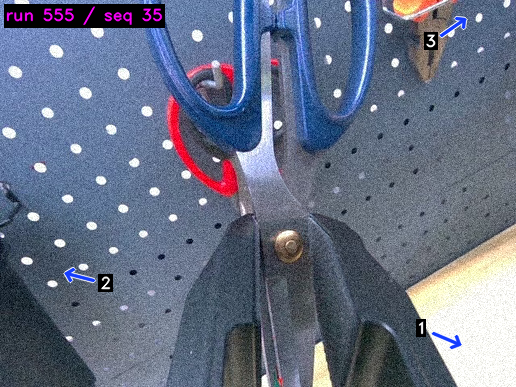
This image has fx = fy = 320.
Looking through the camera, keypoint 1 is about 0.274 m away.
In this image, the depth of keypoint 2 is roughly 0.223 m.
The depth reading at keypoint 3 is 0.221 m.
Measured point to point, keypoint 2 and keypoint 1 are 0.324 m apart.
